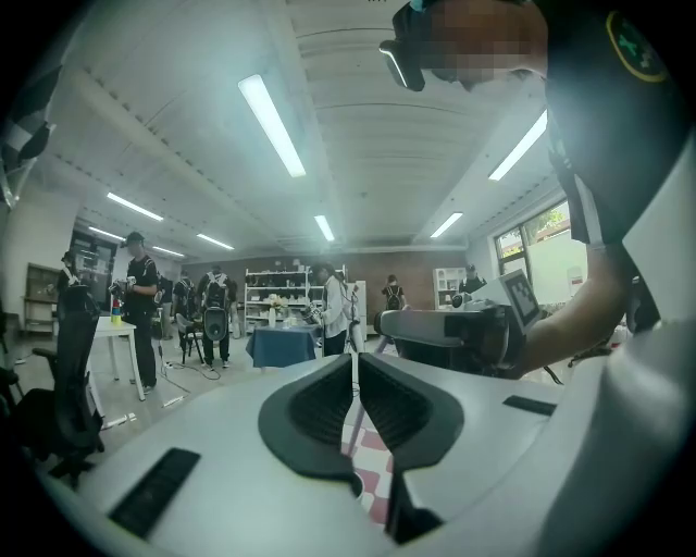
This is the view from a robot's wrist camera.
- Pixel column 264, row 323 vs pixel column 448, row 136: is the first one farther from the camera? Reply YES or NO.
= YES
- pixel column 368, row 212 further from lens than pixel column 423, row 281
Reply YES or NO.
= NO
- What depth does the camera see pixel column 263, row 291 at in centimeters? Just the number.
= 410
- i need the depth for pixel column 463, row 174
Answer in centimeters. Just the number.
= 183
